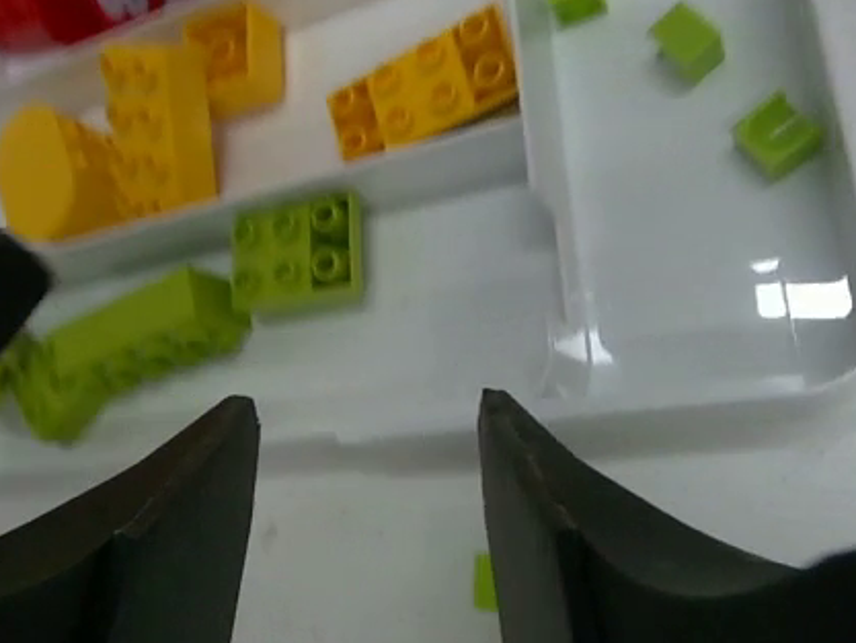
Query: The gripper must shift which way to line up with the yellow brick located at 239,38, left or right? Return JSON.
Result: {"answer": "left"}
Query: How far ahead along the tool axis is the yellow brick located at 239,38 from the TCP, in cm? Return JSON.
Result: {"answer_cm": 18.0}
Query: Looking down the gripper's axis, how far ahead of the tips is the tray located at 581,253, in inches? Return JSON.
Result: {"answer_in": 3.3}
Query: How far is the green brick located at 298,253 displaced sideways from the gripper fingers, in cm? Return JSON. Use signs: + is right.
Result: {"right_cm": -2.6}
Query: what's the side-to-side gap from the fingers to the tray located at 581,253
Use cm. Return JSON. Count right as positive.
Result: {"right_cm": 6.0}
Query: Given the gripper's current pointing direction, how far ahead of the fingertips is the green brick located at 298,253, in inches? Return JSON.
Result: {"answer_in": 3.9}
